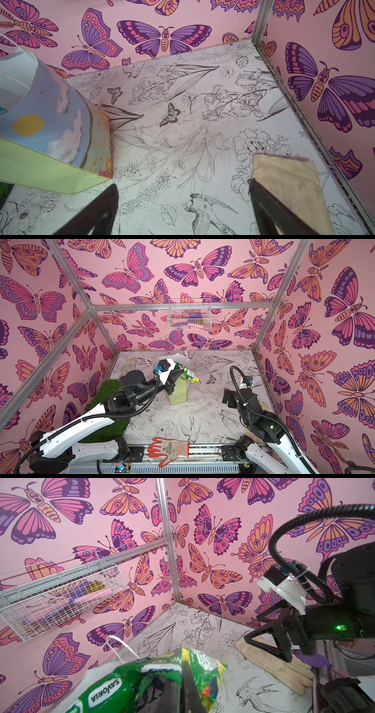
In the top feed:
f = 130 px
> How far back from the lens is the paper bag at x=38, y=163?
About 22.4 centimetres.
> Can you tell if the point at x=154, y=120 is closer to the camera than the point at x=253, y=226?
No.
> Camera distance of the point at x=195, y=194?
About 32.6 centimetres.
